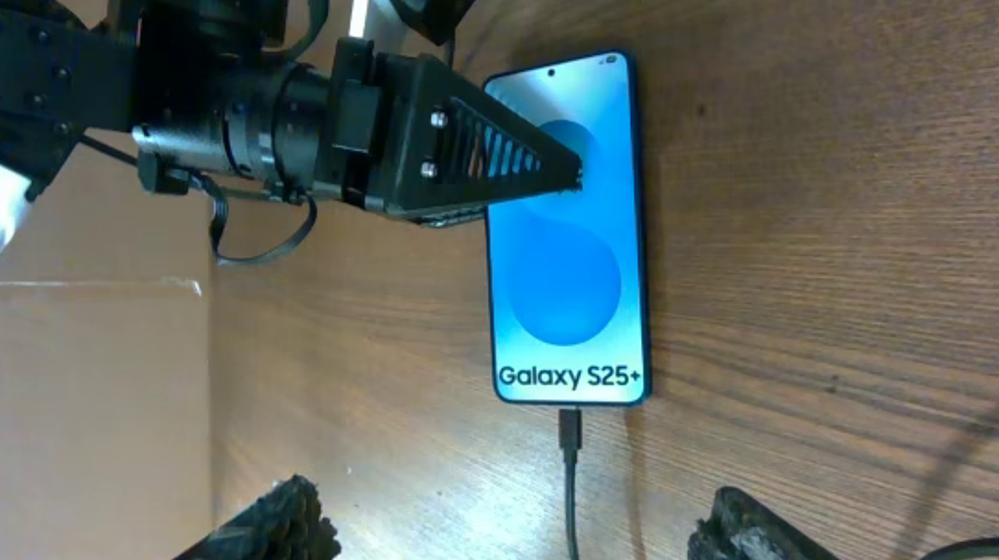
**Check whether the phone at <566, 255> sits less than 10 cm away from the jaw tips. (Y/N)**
N

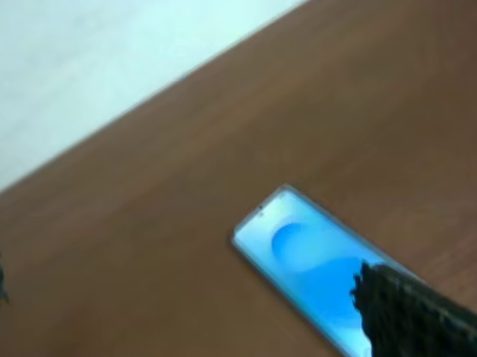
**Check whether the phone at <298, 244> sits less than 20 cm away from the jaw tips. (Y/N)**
N

